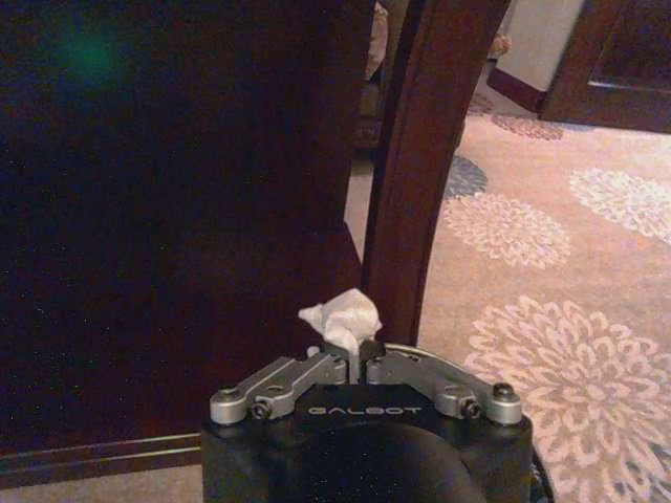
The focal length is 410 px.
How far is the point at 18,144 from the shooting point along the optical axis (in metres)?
0.64

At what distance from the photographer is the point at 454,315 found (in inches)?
31.03

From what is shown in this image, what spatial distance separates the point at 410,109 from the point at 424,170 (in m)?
0.06

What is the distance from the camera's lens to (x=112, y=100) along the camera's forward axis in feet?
2.06

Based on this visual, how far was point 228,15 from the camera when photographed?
23.62 inches

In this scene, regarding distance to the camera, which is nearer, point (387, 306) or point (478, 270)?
point (387, 306)

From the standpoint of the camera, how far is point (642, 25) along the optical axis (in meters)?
1.57

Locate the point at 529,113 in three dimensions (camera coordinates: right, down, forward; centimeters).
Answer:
(89.6, -63.3, 183.4)

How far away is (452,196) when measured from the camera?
1158mm

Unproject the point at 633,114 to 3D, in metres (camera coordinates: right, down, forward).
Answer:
(1.305, -0.601, 1.752)

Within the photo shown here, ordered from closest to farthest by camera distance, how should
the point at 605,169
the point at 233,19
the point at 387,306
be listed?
1. the point at 387,306
2. the point at 233,19
3. the point at 605,169

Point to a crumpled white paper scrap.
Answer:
[340, 318]

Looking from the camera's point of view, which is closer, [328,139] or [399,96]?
[399,96]

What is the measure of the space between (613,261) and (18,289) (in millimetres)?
1225

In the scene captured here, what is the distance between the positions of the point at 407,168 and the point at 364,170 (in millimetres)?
864

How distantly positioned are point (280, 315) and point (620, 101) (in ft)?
6.05

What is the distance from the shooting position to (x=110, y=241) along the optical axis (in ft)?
2.42

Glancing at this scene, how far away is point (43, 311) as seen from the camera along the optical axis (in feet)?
1.99
